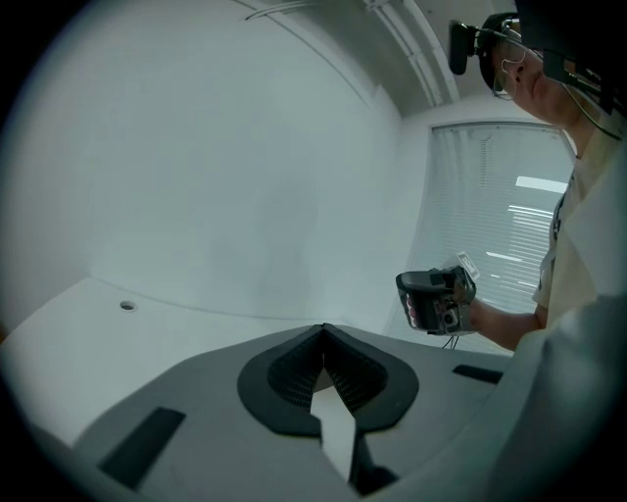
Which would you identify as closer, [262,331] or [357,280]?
[262,331]

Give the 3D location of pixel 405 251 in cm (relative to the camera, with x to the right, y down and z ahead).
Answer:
(53.8, 0.3, 82.9)

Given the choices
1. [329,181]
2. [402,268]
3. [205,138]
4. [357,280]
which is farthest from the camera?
[357,280]

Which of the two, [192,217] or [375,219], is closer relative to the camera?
[192,217]

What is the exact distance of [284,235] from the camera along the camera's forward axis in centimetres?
61.1

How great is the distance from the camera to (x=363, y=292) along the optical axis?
36.92 inches

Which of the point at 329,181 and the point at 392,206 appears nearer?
the point at 329,181

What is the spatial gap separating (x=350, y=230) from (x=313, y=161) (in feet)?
1.371

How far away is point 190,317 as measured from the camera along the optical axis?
1.300 ft

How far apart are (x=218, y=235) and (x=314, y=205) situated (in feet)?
1.391

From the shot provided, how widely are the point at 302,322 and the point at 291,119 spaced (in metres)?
0.974

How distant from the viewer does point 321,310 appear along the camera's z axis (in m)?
0.819

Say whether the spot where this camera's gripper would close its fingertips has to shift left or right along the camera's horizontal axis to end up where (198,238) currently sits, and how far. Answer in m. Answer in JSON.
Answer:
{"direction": "left", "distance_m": 0.404}

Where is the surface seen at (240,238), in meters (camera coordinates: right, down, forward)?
(-0.282, -0.045, 0.507)

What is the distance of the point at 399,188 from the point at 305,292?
96.9 centimetres

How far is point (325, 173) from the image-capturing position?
670 millimetres

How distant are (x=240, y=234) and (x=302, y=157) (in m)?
0.420

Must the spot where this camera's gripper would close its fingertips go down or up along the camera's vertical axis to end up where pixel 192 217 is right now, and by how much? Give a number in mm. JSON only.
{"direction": "up", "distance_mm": 163}

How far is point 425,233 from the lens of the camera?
78.1 cm

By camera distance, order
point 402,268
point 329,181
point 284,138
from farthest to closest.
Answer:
1. point 402,268
2. point 329,181
3. point 284,138

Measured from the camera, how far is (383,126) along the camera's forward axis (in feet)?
2.897

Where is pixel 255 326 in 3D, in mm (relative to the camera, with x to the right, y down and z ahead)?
(-253, 311, 540)

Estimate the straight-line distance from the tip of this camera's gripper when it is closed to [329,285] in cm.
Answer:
72.4

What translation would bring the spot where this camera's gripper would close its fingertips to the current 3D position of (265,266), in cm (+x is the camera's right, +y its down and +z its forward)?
(-21.9, 0.9, 47.7)

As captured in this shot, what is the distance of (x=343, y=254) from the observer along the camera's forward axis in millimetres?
832

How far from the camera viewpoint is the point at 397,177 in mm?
991

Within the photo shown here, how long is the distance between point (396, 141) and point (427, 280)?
1349 millimetres
